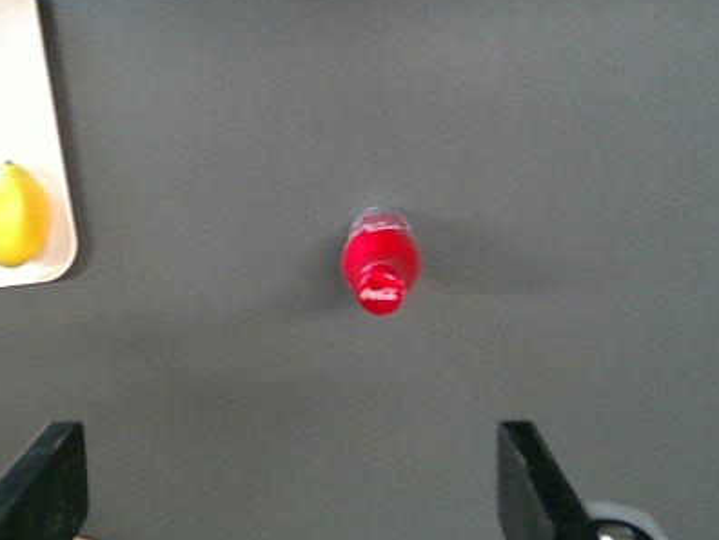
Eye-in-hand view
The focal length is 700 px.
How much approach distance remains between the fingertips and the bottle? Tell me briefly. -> About 0.267 meters.
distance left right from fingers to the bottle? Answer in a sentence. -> My estimate is 0.041 meters to the right.
